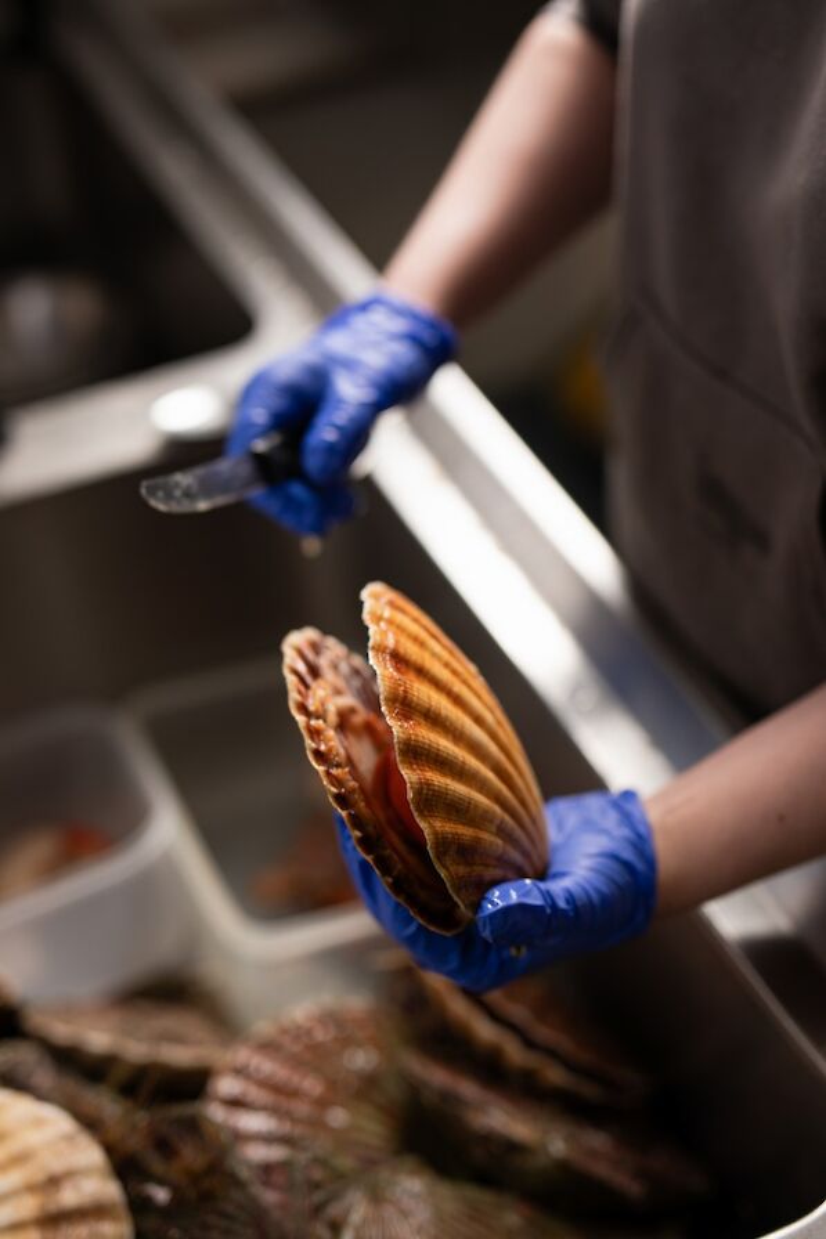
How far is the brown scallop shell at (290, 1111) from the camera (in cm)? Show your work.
Opposite edges: (312, 1007), (312, 1221)
True size: about 12.5 cm
Size in pixels = 1221 - 1007 = 214 px
Focal length: about 1350 px
Depth = focal length * true size / size in pixels = 1350 * 12.5 / 214 = 78.9 cm
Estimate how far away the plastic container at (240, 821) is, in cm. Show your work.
Opposite edges: (211, 673), (306, 1002)
True size: about 31.6 cm
Size in pixels = sqrt((306 - 211)^2 + (1002 - 673)^2) = 342 px
Depth = focal length * true size / size in pixels = 1350 * 31.6 / 342 = 124.7 cm
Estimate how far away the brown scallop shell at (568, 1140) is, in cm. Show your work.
Opposite edges: (402, 1072), (706, 1186)
True size: about 18.2 cm
Size in pixels = sqrt((706 - 402)^2 + (1186 - 1072)^2) = 325 px
Depth = focal length * true size / size in pixels = 1350 * 18.2 / 325 = 75.6 cm
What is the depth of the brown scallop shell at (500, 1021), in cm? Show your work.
Opposite edges: (386, 988), (648, 1088)
True size: about 16.4 cm
Size in pixels = sqrt((648 - 386)^2 + (1088 - 988)^2) = 280 px
Depth = focal length * true size / size in pixels = 1350 * 16.4 / 280 = 79.1 cm
